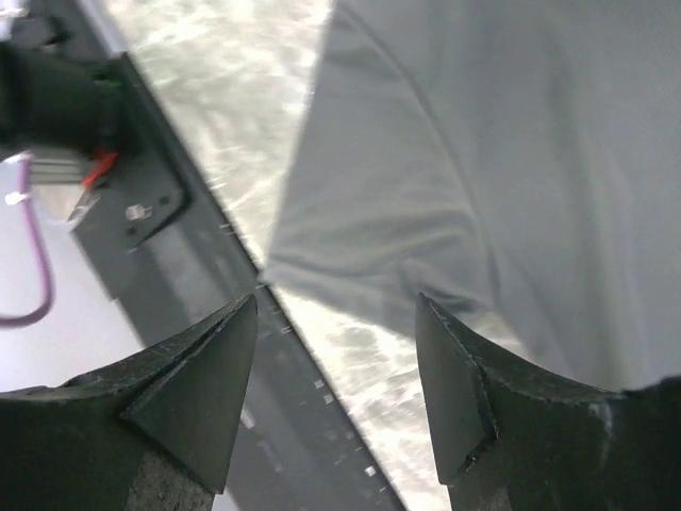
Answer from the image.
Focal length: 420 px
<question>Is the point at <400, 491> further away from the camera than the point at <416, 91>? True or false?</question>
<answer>true</answer>
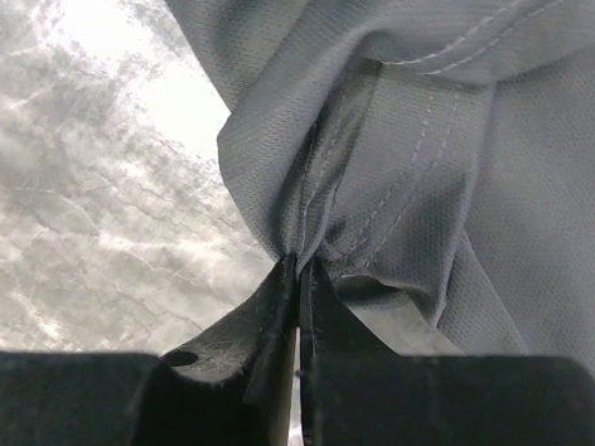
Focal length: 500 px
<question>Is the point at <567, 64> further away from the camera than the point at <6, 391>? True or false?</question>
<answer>true</answer>
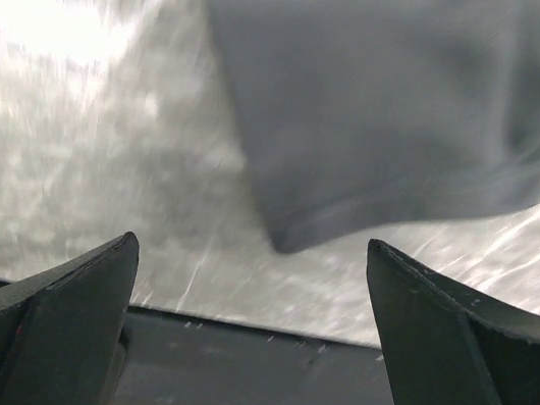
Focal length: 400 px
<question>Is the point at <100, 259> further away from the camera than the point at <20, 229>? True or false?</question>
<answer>false</answer>
